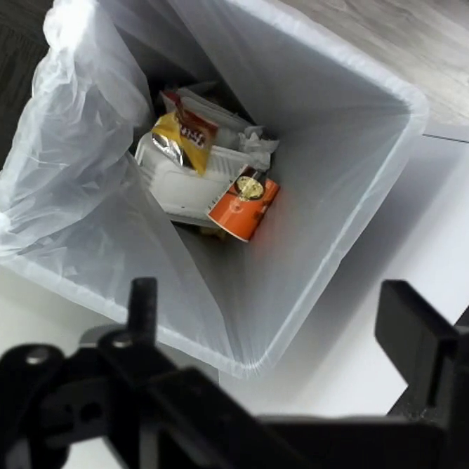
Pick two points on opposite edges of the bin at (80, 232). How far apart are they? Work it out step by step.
True span ~ 37.9 cm
Edge pixels: (33, 84), (357, 236)
Span in the image = sqrt((357 - 33)**2 + (236 - 84)**2) = 358 px
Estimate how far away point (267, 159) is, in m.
0.963
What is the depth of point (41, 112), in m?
0.531
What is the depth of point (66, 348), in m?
0.907
